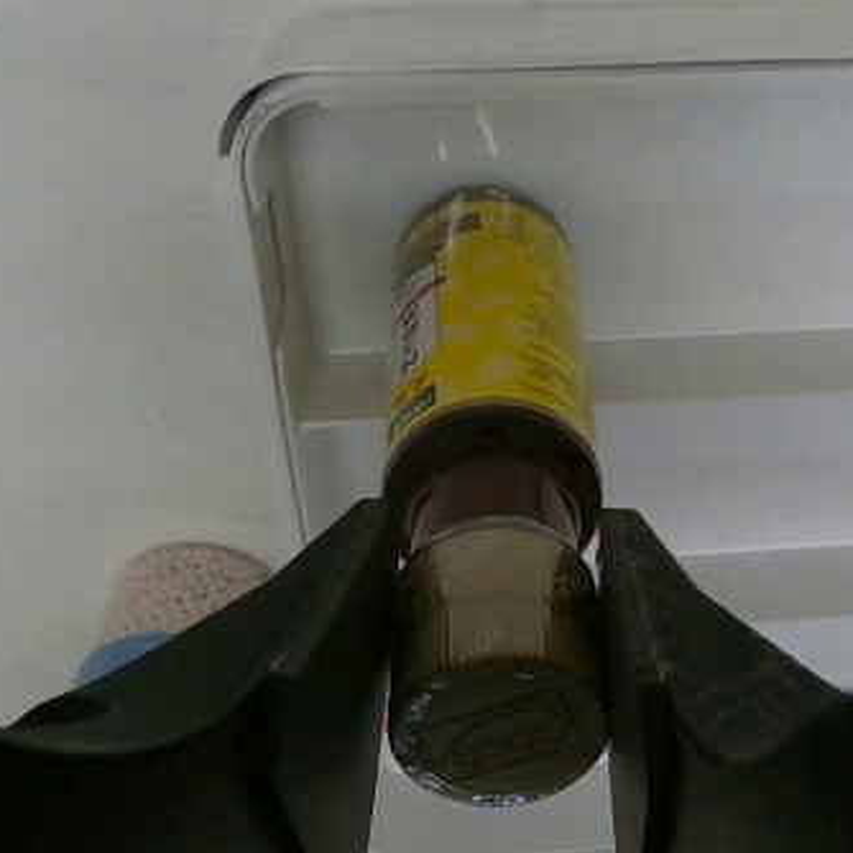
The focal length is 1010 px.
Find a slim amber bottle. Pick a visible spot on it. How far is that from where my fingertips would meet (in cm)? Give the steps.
Where the fingertips would meet: at (498, 529), depth ~ 14.9 cm
Slim amber bottle: at (491, 343), depth ~ 17.5 cm
Forward = object depth - fingertip depth = 17.5 - 14.9 = 2.6 cm
Right of the fingertips ~ -0.2 cm
Down from the fingertips ~ -2.9 cm
Distance = sqrt(forward**2 + right**2 + down**2) = sqrt(2.6**2 + (-0.2)**2 + (-2.9)**2) = 3.9 cm
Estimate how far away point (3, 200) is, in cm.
24.7
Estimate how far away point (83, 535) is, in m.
0.306
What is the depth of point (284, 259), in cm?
24.2
